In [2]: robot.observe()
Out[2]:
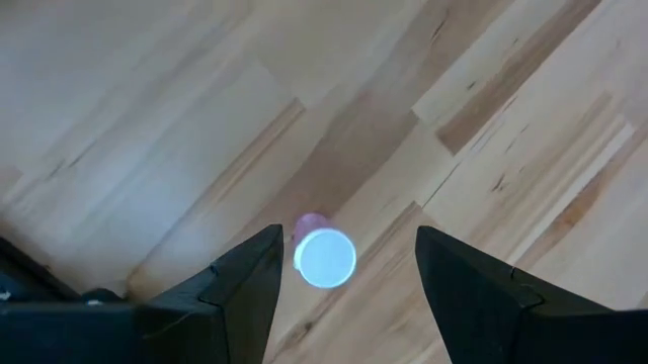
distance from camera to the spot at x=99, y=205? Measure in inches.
7.6 in

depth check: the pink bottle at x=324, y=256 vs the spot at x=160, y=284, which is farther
the spot at x=160, y=284

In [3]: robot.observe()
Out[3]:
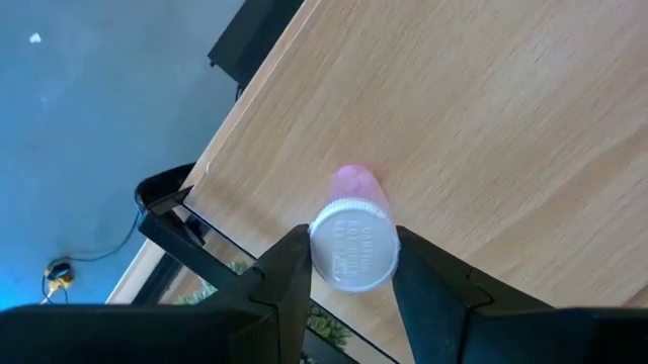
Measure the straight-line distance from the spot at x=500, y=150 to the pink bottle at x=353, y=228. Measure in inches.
3.4 in

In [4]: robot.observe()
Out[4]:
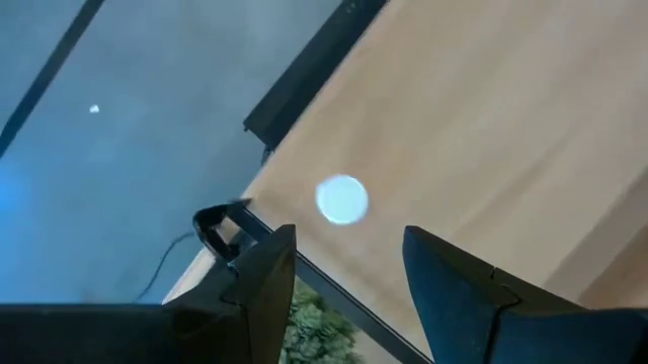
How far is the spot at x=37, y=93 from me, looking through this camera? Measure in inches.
51.7 in

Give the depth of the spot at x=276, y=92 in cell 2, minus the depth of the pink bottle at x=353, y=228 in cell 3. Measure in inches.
4.4 in

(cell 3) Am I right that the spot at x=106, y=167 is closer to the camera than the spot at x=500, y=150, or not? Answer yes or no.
no

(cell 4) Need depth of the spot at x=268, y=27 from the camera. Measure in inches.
41.3 in

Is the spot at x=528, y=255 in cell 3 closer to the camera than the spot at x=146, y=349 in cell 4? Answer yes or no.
no

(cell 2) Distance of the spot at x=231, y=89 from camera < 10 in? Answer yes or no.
yes

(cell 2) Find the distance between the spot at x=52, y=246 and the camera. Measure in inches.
7.6 in

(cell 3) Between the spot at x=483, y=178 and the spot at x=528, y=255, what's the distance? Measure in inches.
1.7 in

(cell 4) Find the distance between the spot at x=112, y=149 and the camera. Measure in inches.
47.8 in

